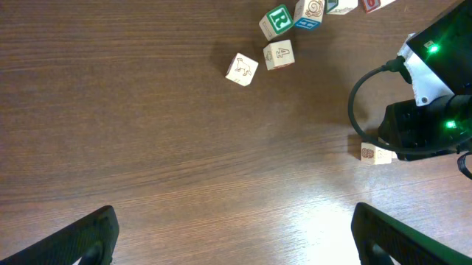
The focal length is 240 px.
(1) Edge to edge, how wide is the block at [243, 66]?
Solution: I'd say 3.1 centimetres.
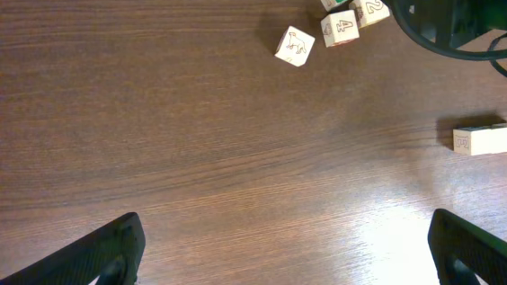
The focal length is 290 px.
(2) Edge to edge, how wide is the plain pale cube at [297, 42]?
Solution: I'd say 3.1 centimetres.
